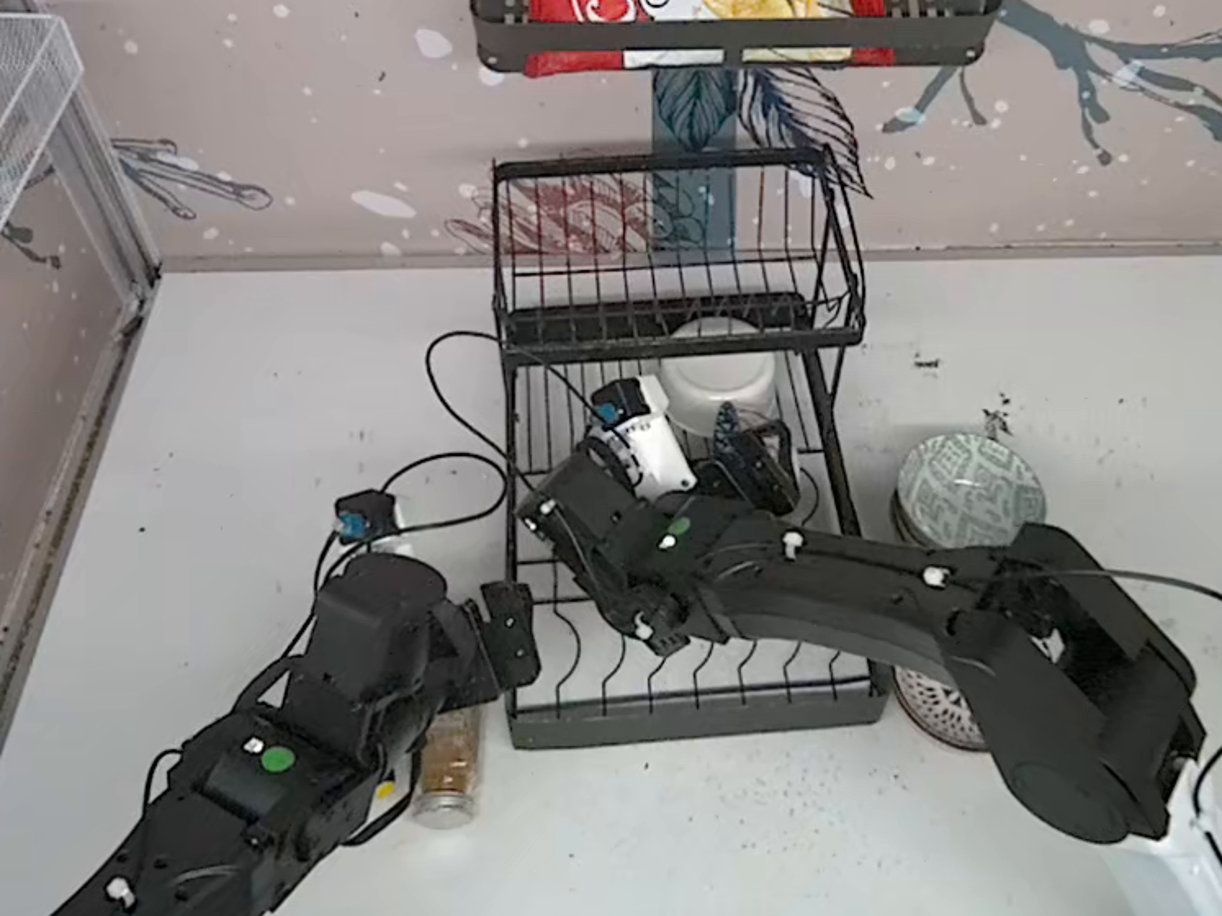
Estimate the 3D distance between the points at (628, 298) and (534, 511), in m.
0.41
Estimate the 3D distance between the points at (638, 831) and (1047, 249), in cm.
75.9
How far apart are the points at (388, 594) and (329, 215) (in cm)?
70.2
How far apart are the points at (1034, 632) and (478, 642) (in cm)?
32.8
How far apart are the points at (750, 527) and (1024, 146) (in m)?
0.67
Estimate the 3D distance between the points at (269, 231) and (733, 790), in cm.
74.1
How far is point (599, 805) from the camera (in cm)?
88.1
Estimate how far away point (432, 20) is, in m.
1.06
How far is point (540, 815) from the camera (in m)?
0.88
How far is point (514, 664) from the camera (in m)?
0.75
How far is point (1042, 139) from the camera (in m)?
1.17
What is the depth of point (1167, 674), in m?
0.57
